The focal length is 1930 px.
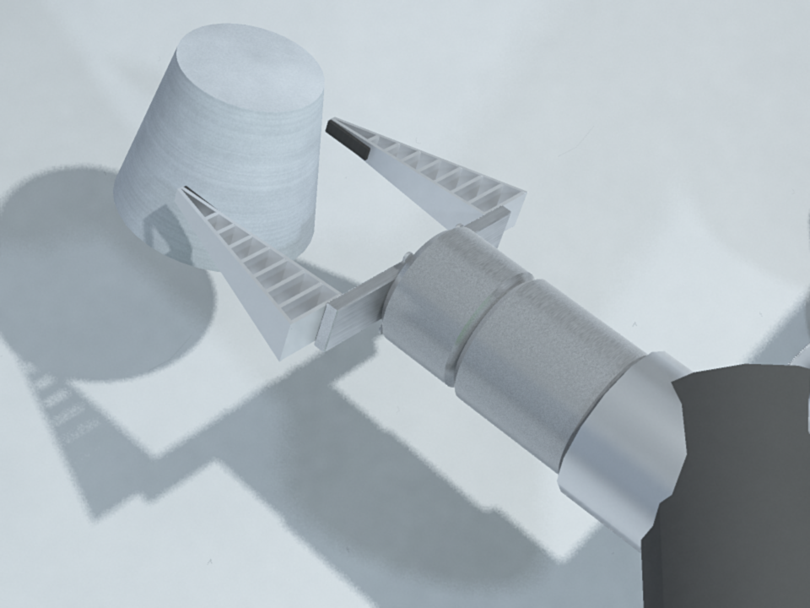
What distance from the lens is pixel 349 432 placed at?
0.954m

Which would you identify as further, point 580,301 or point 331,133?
point 580,301

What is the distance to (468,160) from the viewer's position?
1032 mm

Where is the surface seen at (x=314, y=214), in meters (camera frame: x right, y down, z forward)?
(-0.040, -0.040, 0.852)

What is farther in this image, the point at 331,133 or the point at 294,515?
the point at 294,515

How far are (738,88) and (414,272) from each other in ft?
1.185

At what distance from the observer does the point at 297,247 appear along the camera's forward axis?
2.760 ft

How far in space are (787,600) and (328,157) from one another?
43.7 cm

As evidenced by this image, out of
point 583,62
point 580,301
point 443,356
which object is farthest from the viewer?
point 583,62

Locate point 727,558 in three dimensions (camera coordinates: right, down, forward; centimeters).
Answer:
(11.4, 9.0, 68.4)

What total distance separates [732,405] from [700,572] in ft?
0.211

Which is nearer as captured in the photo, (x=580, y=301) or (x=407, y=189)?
(x=407, y=189)

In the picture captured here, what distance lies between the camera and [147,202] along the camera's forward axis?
81.9 cm

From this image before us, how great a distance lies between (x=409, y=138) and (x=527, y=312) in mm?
306

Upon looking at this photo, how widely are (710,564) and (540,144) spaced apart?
1.301 ft

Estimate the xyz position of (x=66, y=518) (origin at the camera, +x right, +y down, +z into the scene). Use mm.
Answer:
(-163, 103, 928)

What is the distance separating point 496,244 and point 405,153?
60mm

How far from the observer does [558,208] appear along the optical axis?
1020 mm

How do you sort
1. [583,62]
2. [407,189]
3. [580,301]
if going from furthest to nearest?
[583,62] → [580,301] → [407,189]

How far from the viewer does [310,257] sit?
3.283ft

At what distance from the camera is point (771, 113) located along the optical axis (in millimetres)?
1053

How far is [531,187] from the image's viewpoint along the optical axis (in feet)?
3.363

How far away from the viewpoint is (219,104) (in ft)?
2.581
